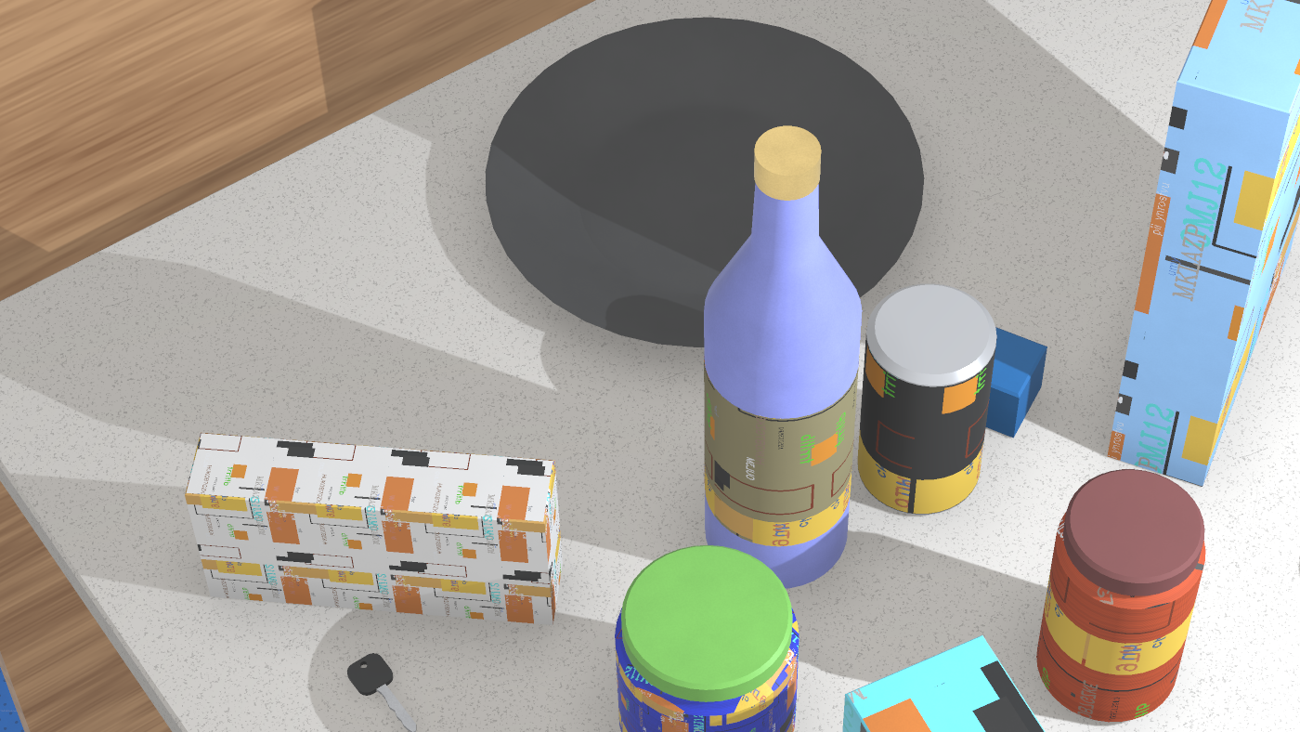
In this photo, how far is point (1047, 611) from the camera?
141.9 centimetres

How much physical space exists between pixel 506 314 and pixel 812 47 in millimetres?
257

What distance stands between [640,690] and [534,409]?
249mm

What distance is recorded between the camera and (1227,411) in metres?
1.535

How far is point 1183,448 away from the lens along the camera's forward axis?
151.7 cm

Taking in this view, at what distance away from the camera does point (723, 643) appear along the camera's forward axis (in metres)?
1.365

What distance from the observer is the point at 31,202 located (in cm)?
163.8

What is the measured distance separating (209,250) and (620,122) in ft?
0.833

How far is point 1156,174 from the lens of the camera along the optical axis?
167.3 centimetres

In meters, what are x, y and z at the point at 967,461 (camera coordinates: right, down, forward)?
(0.166, 0.050, 1.499)

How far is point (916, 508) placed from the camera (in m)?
1.519

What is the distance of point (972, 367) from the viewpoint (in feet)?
4.714

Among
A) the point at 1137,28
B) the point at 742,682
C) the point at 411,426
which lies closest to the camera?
the point at 742,682

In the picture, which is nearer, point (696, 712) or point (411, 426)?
point (696, 712)

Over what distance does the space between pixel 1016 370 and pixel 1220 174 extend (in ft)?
0.727

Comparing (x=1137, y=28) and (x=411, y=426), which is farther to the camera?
(x=1137, y=28)

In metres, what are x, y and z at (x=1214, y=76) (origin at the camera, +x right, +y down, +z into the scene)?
(0.259, -0.133, 1.316)
